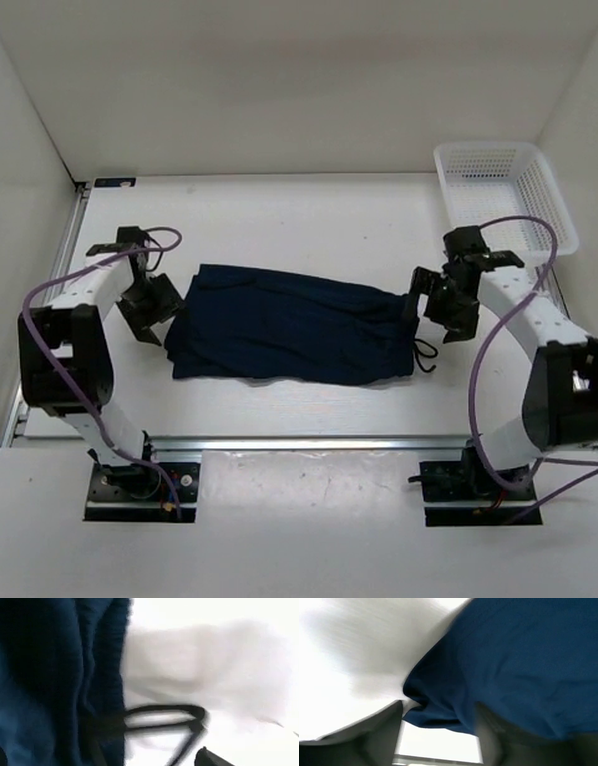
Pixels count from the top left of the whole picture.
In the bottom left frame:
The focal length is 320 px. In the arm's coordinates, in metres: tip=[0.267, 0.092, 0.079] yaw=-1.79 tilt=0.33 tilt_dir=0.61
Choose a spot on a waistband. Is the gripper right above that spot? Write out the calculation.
Waistband: pixel (88, 678)
Going straight down, the gripper lands at: (122, 697)
Error right in the picture ≈ -0.016 m
Error up in the picture ≈ 0.018 m
Picture right, in the arm's axes = (cos(yaw), sin(yaw)) = (cos(-1.79), sin(-1.79)) = (-0.217, -0.976)
Picture up, in the arm's axes = (-sin(yaw), cos(yaw)) = (0.976, -0.217)
Move = error right × picture right + error up × picture up = -0.016 × (-0.217, -0.976) + 0.018 × (0.976, -0.217) = (0.021, 0.012) m
New position = tip + move = (0.267, 0.092) + (0.021, 0.012) = (0.288, 0.104) m
Distance to move = √(0.021² + 0.012²) = 0.024 m
Lined up (within 0.02 m)? 0.024 ≥ 0.02, so no
